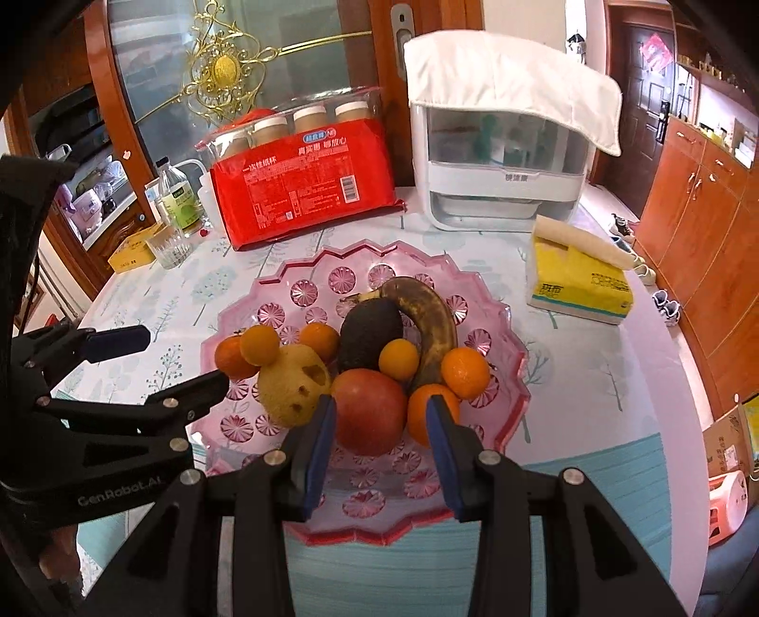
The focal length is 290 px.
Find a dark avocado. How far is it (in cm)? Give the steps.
Location: (370, 332)
Edges: (340, 336), (403, 332)
Apparent size = sqrt((403 - 340)**2 + (336 - 332)**2) = 63 px
True size ~ 5.6 cm
Depth = focal length * true size / apparent size = 290 * 5.6 / 63 = 25.8 cm
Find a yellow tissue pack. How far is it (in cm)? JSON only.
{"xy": [579, 285], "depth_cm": 26.1}
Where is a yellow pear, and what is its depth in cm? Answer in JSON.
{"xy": [292, 382], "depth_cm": 20.9}
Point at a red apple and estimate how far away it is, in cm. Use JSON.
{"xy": [368, 408], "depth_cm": 19.3}
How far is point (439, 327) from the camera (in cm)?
23.8
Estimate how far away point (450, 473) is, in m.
0.08
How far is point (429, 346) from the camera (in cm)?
23.6
